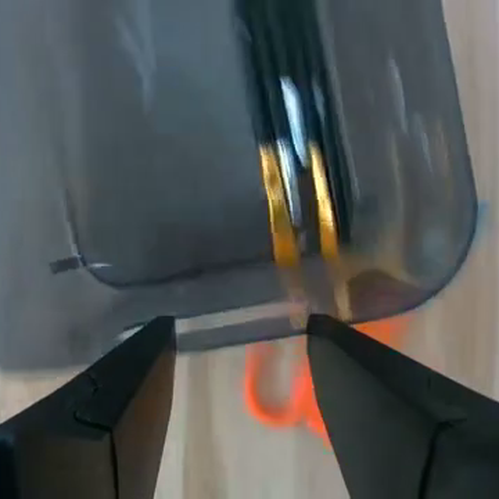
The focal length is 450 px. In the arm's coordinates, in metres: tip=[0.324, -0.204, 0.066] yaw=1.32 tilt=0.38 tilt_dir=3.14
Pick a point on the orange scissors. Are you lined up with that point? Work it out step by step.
Orange scissors: pixel (273, 399)
Going straight down, the gripper lands at: (248, 303)
Gap right in the image ~ 0.009 m
Gap up in the image ~ -0.040 m
Image right, in the arm's axes = (cos(yaw), sin(yaw)) = (cos(1.32), sin(1.32)) = (0.248, 0.969)
Image up, in the arm's axes = (-sin(yaw), cos(yaw)) = (-0.969, 0.248)
Move = gap right * image right + gap up * image up = 0.009 * (0.248, 0.969) + (-0.040) * (-0.969, 0.248) = (0.041, -0.001) m
New position = tip + move = (0.324, -0.204) + (0.041, -0.001) = (0.365, -0.205) m
Distance to move = sqrt(0.041**2 + (-0.001)**2) = 0.041 m
Lined up (within 0.02 m)? 0.041 >= 0.02, so no
